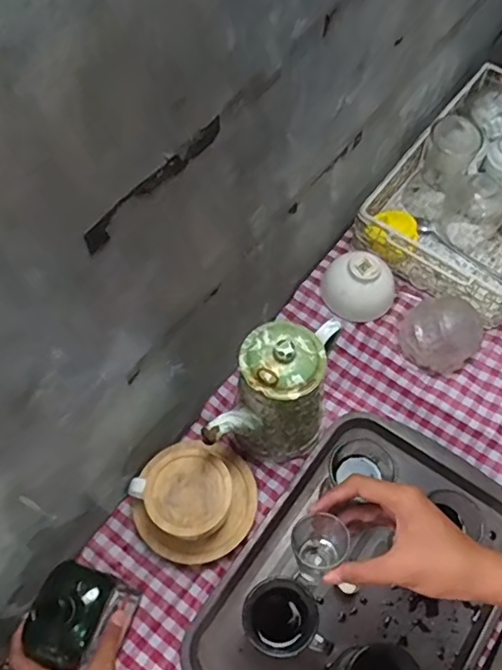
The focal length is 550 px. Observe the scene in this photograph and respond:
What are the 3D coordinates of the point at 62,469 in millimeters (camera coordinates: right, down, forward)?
(-187, 135, 549)

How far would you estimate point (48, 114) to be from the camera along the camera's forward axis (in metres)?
0.317

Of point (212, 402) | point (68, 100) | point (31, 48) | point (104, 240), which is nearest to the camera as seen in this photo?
point (31, 48)

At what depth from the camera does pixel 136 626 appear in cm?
65.0

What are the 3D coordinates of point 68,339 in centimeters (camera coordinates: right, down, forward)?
(-14.2, 0.5, 44.5)

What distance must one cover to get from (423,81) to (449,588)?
70.5 cm

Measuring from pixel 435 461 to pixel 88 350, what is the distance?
1.636 ft

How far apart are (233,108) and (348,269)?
1.241 feet

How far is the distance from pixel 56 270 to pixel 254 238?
0.283 m

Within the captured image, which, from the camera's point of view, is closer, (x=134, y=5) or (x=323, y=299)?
(x=134, y=5)

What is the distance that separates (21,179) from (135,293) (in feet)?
0.565

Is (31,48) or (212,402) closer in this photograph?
(31,48)

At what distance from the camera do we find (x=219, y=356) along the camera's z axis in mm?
733

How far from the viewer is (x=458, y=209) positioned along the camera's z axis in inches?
35.86

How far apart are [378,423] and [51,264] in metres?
0.525

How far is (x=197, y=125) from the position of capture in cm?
43.9

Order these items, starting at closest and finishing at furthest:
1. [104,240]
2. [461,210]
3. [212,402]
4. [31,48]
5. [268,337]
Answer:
[31,48]
[104,240]
[268,337]
[212,402]
[461,210]

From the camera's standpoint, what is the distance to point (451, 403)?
0.766 meters

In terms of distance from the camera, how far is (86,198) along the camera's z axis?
0.373 m

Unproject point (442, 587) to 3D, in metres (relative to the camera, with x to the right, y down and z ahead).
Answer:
(0.147, 0.195, 0.400)

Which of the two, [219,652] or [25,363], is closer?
[25,363]

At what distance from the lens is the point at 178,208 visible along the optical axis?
0.474 m

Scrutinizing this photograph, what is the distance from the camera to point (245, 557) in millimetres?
682
